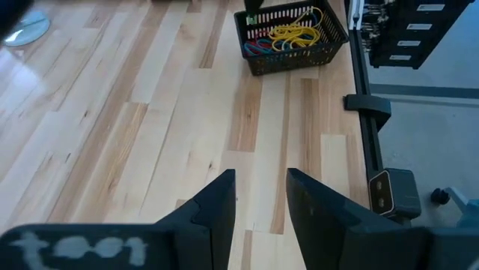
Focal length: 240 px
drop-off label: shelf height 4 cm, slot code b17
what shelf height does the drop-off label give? the label gives a shelf height of 4 cm.
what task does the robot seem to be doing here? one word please sorting
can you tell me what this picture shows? a gripper's black fingers are over a light wooden tabletop, with a black basket of colorful cables near the top and dark drawers off to the right.
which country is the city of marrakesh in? it's in morocco
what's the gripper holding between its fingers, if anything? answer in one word nothing
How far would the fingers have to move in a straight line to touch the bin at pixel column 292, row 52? 29.5 cm
